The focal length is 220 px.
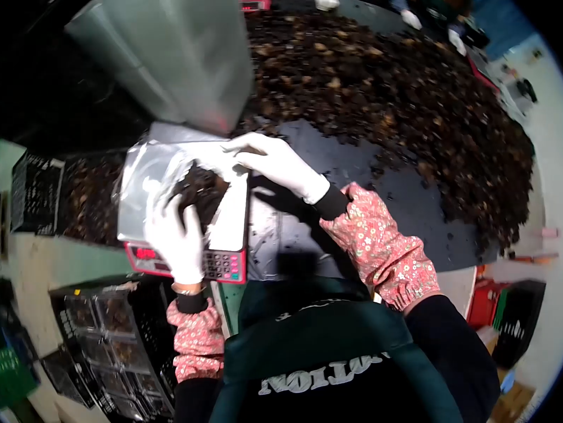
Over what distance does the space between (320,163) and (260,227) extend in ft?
0.718

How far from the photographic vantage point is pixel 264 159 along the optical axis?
11.63 inches

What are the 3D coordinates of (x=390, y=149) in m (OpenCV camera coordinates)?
(0.318, -0.179, 0.548)

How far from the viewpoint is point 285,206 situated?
52.8 cm

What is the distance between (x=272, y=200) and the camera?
0.522 metres

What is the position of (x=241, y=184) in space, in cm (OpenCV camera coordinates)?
(-7.8, -5.2, 41.0)

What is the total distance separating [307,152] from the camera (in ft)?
1.739

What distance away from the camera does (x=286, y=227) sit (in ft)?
1.681

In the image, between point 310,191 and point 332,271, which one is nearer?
point 310,191

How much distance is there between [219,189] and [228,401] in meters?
0.335

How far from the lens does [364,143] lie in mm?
548

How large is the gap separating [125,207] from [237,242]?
0.885ft

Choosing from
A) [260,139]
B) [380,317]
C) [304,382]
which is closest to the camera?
[304,382]

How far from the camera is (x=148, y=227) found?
0.326m

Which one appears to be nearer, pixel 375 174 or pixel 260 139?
pixel 260 139

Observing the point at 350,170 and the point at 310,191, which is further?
the point at 350,170

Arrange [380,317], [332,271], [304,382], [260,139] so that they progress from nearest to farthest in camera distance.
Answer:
[304,382], [380,317], [260,139], [332,271]

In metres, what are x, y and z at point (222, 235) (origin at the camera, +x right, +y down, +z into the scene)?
(-0.113, 0.045, 0.403)

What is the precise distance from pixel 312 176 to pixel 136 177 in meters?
0.368

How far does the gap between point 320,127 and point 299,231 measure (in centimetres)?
26.7

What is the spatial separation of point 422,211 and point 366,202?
39.3 centimetres

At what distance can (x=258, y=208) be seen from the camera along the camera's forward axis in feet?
1.680

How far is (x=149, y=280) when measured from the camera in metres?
0.457
